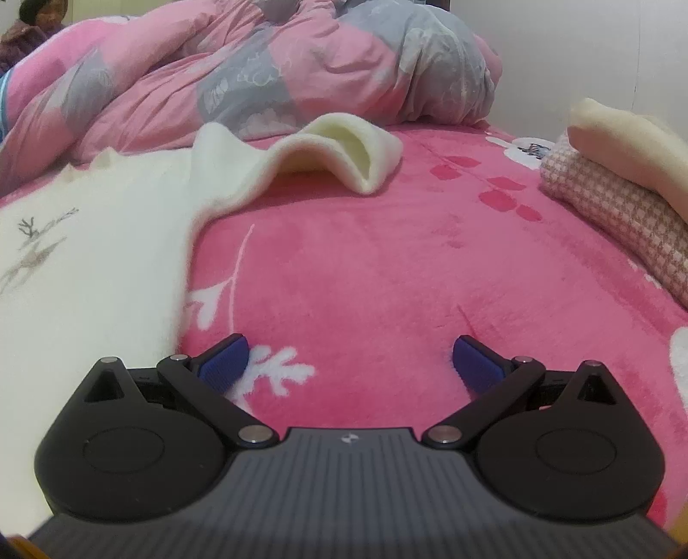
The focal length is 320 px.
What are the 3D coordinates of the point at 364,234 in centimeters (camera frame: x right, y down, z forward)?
(1.0, -2.3, 22.0)

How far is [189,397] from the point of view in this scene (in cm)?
6.5

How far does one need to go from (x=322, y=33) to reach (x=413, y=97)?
178 mm

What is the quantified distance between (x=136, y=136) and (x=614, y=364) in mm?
617

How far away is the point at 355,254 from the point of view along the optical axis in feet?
0.656

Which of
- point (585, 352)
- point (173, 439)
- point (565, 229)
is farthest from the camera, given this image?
point (565, 229)

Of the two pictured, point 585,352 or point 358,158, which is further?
point 358,158

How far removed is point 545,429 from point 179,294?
156 millimetres

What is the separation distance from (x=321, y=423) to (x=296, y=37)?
51.3cm

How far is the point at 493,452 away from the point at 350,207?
0.725ft

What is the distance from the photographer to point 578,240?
22.7 centimetres

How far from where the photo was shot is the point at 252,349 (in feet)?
0.431

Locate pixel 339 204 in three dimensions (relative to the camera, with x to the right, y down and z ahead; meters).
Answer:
(-0.009, -0.052, 0.255)

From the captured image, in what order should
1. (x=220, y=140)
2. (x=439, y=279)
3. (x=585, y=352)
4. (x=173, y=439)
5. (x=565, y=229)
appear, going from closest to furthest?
(x=173, y=439), (x=585, y=352), (x=439, y=279), (x=565, y=229), (x=220, y=140)

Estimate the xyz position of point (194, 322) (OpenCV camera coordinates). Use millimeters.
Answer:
(-76, 27, 141)

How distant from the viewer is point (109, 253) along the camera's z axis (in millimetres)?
173

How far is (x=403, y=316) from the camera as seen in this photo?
0.155 meters

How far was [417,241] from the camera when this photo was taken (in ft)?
0.713

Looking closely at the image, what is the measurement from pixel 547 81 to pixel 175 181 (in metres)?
1.403

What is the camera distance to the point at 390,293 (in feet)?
0.555

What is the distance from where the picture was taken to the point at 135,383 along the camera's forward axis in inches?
2.65

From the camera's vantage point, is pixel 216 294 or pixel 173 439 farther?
pixel 216 294
